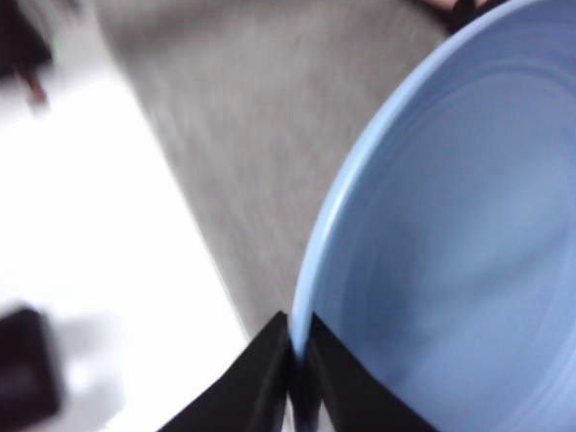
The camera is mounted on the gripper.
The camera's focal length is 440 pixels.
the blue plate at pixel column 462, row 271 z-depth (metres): 0.152
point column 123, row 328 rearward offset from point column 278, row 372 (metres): 0.221
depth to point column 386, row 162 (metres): 0.126
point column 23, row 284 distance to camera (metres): 0.342
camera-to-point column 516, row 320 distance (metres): 0.166
